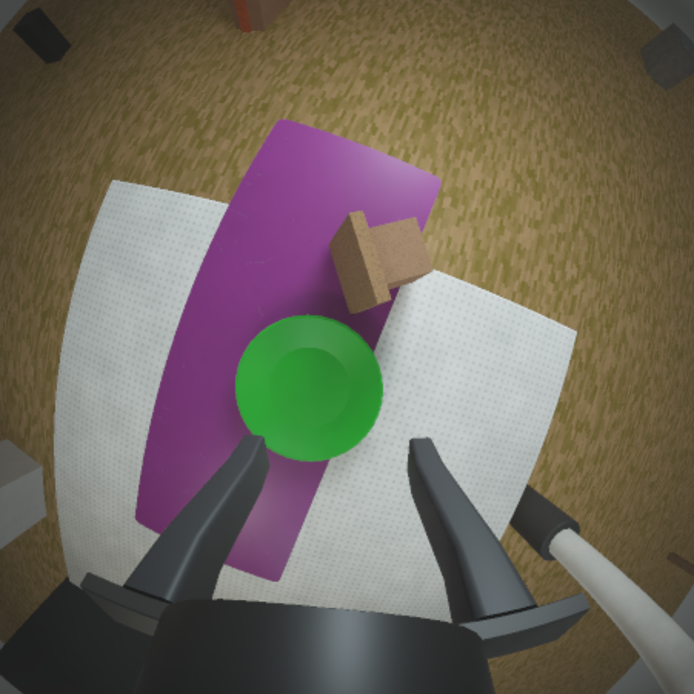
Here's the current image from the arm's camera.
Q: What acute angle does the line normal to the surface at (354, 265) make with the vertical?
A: 78 degrees
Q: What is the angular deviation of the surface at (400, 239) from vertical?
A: 90 degrees
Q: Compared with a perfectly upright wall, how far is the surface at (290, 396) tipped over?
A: 90 degrees
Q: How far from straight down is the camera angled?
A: 4 degrees
